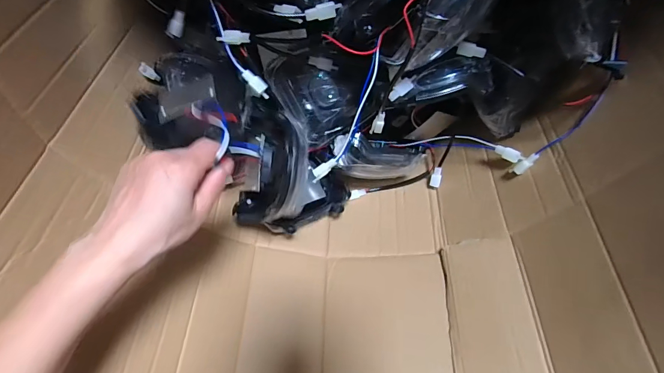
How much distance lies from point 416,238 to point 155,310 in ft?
1.115

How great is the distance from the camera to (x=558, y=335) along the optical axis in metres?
0.368

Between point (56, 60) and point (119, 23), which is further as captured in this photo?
point (119, 23)

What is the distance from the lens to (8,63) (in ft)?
1.010

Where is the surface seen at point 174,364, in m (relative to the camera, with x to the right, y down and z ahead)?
(-0.163, 0.184, 0.384)

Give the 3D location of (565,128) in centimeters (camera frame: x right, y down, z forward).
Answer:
(26.1, -6.5, 41.3)

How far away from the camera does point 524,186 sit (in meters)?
0.451

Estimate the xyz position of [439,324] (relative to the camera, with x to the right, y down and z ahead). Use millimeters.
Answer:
(128, 164, 441)

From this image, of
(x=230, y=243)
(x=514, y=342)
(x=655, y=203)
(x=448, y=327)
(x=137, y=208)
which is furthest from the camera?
(x=230, y=243)

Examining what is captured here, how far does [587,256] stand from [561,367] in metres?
0.110

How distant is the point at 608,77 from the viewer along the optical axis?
1.199ft

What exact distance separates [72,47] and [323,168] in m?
0.287

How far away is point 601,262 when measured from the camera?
345 mm

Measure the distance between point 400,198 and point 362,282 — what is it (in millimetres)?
149

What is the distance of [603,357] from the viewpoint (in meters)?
0.327

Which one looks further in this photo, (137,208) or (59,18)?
(59,18)

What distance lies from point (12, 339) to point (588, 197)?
1.574 feet

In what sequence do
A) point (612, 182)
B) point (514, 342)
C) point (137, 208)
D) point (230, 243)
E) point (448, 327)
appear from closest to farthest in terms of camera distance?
1. point (137, 208)
2. point (612, 182)
3. point (514, 342)
4. point (448, 327)
5. point (230, 243)

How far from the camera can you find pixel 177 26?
1.464ft

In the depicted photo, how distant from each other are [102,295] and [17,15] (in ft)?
0.827

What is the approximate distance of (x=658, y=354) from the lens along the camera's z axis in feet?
0.960

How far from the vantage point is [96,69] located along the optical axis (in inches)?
16.32

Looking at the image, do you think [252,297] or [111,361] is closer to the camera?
[111,361]
